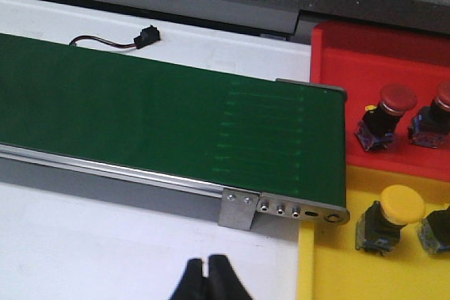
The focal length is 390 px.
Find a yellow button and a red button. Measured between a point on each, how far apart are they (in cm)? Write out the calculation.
Yellow button: pixel (402, 205), depth ≈ 33.5 cm
Red button: pixel (398, 96), depth ≈ 40.9 cm
Gap across the image ≈ 11.3 cm
Depth gap = 40.9 - 33.5 = 7.4 cm
Total distance = √(gap across the image² + depth gap²) = √(11.3² + 7.4²) = 13.5 cm
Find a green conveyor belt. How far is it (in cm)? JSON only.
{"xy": [226, 130], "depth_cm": 38.7}
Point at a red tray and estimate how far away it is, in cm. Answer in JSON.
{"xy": [360, 58], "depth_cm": 56.3}
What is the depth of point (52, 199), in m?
0.415
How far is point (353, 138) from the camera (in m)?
0.475
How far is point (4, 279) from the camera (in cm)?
36.5
